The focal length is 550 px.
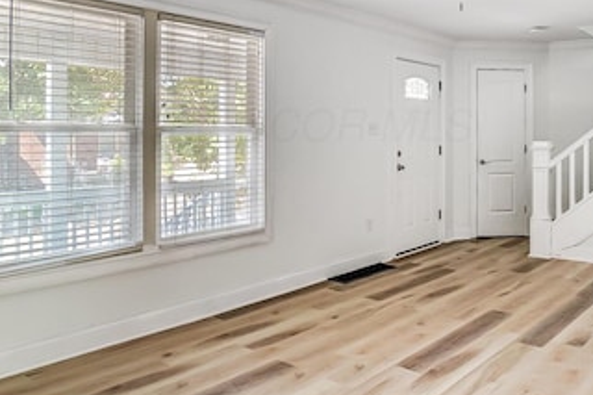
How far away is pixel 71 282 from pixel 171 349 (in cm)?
70

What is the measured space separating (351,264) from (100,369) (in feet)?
8.11

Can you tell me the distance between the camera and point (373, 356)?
10.7ft

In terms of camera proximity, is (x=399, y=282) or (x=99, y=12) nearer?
(x=99, y=12)

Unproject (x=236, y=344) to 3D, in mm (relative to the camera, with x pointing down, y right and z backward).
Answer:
(870, -345, -3564)

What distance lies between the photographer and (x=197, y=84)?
3.87m

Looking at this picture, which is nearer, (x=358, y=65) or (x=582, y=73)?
(x=358, y=65)

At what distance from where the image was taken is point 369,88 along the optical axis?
5165mm

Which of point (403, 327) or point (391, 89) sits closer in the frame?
point (403, 327)

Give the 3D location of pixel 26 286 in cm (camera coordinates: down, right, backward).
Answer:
(45, -143, -322)

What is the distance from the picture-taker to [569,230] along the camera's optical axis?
5389 millimetres

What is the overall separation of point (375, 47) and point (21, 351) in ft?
12.2

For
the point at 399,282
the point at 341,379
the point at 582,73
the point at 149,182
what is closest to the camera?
the point at 341,379

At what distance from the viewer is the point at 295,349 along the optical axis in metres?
3.44

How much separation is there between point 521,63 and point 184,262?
4.69m

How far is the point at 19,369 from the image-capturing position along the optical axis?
128 inches

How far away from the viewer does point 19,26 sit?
120 inches

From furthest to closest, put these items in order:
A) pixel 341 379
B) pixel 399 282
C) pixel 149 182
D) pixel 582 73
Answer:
pixel 582 73
pixel 399 282
pixel 149 182
pixel 341 379

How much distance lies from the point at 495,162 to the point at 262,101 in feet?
11.7

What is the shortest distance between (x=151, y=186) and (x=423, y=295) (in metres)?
2.23

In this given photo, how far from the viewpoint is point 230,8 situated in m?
3.97

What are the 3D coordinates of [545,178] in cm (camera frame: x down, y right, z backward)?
(-19, 260, -549)

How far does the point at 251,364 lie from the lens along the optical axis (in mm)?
3261
